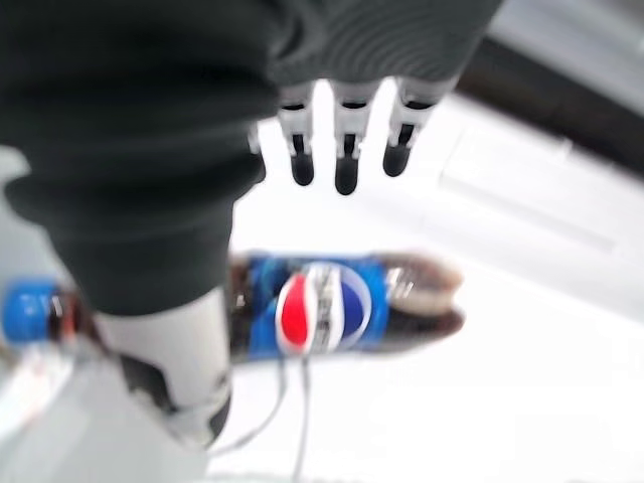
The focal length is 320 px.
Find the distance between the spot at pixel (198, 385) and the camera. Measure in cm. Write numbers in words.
nine centimetres
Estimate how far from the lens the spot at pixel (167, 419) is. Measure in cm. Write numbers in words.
nine centimetres
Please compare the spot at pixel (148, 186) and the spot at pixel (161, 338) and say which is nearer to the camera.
the spot at pixel (148, 186)
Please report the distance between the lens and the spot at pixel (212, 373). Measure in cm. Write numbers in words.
nine centimetres
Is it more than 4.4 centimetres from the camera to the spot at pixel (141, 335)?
yes
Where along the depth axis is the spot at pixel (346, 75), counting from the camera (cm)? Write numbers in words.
seven centimetres
